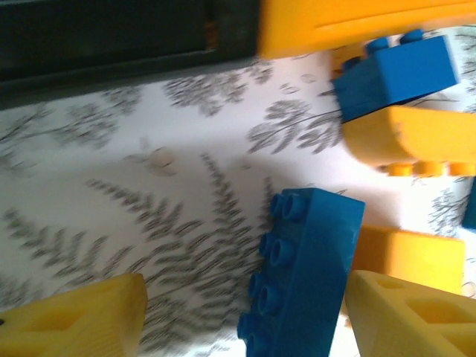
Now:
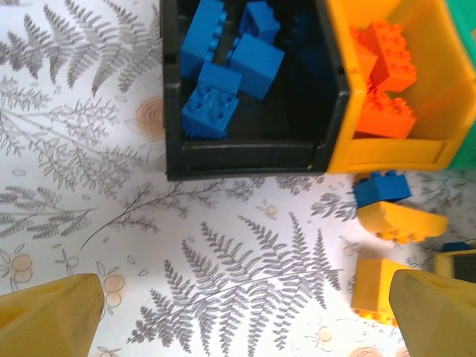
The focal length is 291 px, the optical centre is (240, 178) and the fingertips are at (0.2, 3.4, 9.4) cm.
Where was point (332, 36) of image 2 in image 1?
out of view
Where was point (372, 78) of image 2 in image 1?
out of view
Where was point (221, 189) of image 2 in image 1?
[40, 131]
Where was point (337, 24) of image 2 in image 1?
out of view
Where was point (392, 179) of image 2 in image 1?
[415, 51]
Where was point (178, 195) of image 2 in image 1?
out of view
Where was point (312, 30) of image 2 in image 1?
out of view
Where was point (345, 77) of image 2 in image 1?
out of view
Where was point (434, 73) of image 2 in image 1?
out of view
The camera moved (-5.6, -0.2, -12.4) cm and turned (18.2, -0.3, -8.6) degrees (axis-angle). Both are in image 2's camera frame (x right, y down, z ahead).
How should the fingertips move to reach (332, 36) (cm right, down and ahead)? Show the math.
Match in image 1: out of view, so can't triangulate
Estimated depth ≈ 20.3 cm
Right of the camera ≈ 6.5 cm
Down from the camera ≈ -10.1 cm
Offset = (right, down, depth) - fingertips = (6.5, -10.1, 20.3) - (0.2, 3.4, 9.4) = (6.3, -13.5, 10.9) cm
If I closed now, would that point be between the fingertips? no
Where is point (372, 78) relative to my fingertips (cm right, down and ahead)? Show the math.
Match in image 1: out of view, so can't triangulate
Estimated depth ≈ 27.1 cm
Right of the camera ≈ 12.4 cm
Down from the camera ≈ -9.5 cm
Offset = (right, down, depth) - fingertips = (12.4, -9.5, 27.1) - (0.2, 3.4, 9.4) = (12.2, -12.9, 17.7) cm
If I closed now, would that point be between the fingertips? no
